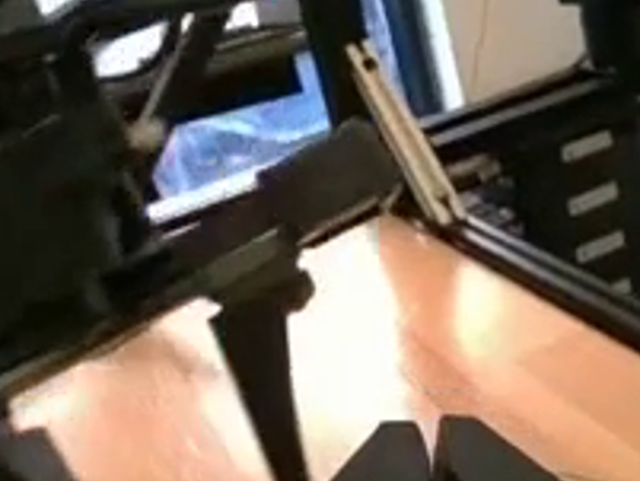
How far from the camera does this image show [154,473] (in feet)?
1.615

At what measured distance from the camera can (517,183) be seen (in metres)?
0.817

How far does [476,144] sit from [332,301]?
0.789ft

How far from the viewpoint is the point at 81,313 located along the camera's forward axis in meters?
0.223

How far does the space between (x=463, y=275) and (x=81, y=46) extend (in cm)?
42.0

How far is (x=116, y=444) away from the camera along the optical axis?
526 mm

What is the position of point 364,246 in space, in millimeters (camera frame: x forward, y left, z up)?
(696, -30, -5)

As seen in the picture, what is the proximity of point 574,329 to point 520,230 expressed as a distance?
1.045 feet

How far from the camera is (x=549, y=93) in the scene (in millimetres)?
858

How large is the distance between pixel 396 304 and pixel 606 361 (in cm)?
14.8

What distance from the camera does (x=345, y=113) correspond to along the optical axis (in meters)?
0.758

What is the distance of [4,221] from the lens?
0.733 ft

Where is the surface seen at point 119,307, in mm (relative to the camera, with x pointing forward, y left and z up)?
(226, 44, -15)

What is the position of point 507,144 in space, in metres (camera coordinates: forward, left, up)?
(0.809, -0.147, 0.074)

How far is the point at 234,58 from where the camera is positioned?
3.546 ft

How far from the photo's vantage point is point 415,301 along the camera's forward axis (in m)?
0.594
